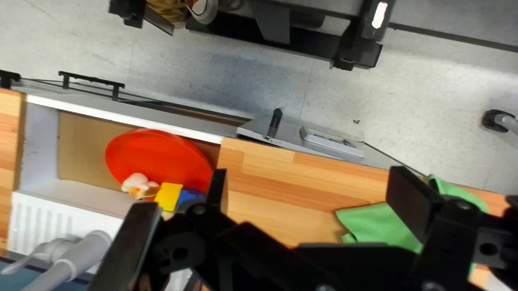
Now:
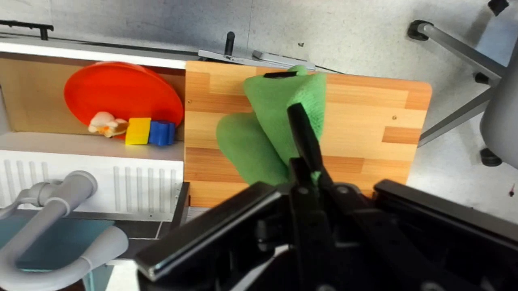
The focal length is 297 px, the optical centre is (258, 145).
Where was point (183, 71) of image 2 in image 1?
[219, 146]
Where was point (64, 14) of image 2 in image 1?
[139, 74]
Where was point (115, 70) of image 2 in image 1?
[154, 137]
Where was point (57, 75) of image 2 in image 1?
[108, 133]
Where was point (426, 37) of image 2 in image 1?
[506, 129]
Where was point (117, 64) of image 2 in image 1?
[157, 133]
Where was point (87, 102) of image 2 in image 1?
[125, 163]
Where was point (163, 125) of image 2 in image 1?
[192, 195]
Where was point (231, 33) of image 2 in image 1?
[278, 110]
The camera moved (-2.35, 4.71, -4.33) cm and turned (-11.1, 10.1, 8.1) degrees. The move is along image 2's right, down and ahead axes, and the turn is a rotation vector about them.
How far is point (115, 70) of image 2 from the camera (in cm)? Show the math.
Match in image 1: (154, 137)
Lens distortion: small
Corrected for the turn = (154, 137) rotated by (11.1, -10.1, -8.1) degrees = (83, 96)
Parallax in x = 83 - 115 = -32 px
Pixels from centre = 83 - 258 = -175 px
Depth = (focal length * move right - pixels from centre * move ahead) / parallax = (297 * (-2.35) - (-175) * (-4.33)) / (-32) = (-697.95 - 757.75) / (-32) = -1455.7 / (-32) = 45.5 cm
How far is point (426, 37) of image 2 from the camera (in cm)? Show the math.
Match in image 1: (506, 129)
Lens distortion: small
Corrected for the turn = (506, 129) rotated by (11.1, -10.1, -8.1) degrees = (427, 46)
Parallax in y = 46 - 37 = 9 px, too small to triangulate
Depth: about 98.3 cm
